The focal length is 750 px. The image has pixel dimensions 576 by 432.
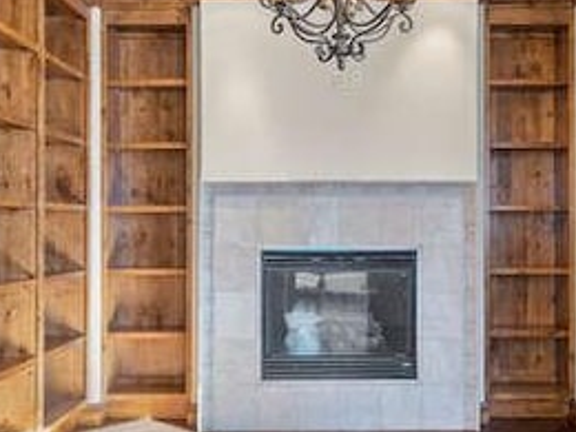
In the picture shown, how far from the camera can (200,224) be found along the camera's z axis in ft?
15.0

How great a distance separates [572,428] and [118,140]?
3.37 m

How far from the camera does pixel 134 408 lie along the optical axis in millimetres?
4750

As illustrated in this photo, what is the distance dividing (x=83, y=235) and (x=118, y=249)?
0.33 metres

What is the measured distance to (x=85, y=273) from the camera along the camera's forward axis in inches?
187

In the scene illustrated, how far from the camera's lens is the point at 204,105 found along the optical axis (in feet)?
14.7

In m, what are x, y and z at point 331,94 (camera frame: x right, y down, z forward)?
(0.26, -0.72, 4.45)

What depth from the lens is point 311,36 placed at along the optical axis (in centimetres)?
286

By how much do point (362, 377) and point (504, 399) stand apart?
96 cm

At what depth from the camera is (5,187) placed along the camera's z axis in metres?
4.02

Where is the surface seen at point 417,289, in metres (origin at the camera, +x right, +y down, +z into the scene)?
(0.79, 0.44, 4.48)

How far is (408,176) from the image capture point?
173 inches

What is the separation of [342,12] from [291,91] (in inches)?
71.7

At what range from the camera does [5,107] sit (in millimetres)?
3961

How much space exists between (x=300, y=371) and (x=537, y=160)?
2.05 meters

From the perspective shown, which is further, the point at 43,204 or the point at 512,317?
the point at 512,317

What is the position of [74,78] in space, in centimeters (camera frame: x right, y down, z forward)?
(-130, -84, 469)

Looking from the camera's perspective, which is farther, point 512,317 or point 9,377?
point 512,317

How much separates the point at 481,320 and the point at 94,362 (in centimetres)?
240

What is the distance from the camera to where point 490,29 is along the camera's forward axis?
189 inches

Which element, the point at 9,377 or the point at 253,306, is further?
the point at 253,306
